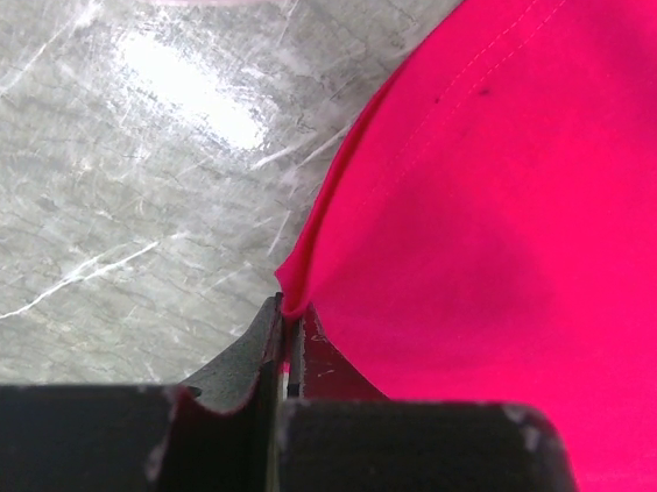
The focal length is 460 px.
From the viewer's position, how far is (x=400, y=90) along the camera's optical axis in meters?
0.141

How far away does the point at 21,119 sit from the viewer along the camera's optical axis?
0.482 feet

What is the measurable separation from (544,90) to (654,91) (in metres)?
0.032

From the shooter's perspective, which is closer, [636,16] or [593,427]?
[636,16]

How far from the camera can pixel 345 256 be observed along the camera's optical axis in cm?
16.4

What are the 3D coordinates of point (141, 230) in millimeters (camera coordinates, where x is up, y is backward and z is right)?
(6, -166, -69)

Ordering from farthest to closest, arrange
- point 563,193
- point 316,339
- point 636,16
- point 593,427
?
point 593,427 → point 563,193 → point 636,16 → point 316,339

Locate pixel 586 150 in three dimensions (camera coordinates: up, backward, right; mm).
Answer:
(31, -150, 83)

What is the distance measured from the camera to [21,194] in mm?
160

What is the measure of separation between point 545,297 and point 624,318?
35 mm

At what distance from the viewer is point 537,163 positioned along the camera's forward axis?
152mm

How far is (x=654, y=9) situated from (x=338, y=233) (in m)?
0.110

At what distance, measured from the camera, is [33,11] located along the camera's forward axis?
0.435 ft

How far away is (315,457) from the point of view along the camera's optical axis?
3.1 centimetres

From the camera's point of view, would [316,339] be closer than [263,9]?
Yes

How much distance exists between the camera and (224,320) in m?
0.185

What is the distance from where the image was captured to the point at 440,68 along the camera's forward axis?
0.138 m

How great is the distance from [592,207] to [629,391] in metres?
0.094

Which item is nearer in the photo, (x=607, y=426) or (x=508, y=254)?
(x=508, y=254)

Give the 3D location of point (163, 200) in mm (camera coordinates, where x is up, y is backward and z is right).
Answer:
(16, -161, -59)

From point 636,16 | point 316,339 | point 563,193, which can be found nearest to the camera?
point 316,339

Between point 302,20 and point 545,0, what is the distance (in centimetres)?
6.9

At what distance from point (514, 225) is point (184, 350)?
14.1cm
